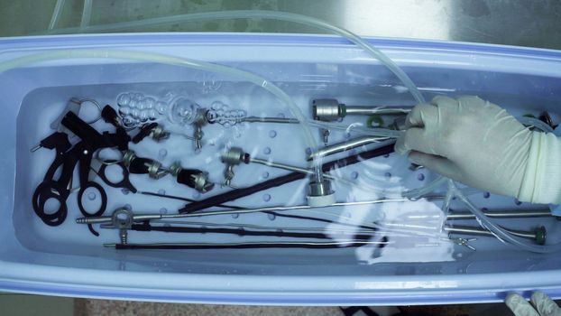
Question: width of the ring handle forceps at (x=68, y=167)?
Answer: approximately 10.4 cm

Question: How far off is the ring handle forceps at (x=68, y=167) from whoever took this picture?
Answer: approximately 74.0 cm

